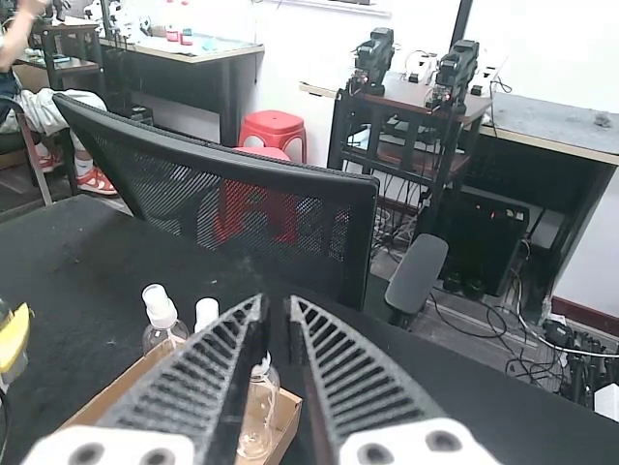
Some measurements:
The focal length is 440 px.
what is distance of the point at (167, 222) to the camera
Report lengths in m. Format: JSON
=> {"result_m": 0.62}
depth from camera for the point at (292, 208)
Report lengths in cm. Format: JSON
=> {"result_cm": 49}
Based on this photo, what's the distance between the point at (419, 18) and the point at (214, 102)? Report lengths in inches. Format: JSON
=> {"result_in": 40}
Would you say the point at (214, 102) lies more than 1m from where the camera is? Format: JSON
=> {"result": true}
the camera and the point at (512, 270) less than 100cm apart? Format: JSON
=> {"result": false}
